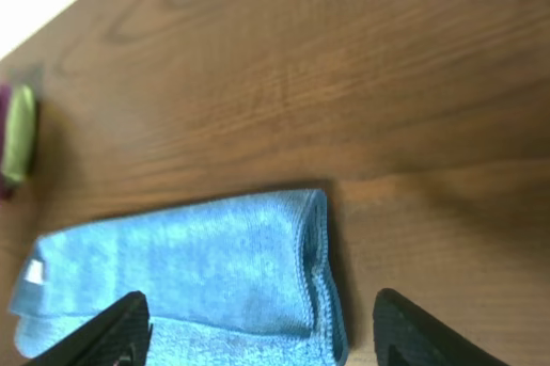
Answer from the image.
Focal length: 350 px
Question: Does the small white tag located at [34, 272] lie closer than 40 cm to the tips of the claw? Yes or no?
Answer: Yes

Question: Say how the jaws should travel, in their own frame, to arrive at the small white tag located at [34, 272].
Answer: Left by 21.3 cm, down by 13.8 cm, forward by 19.4 cm

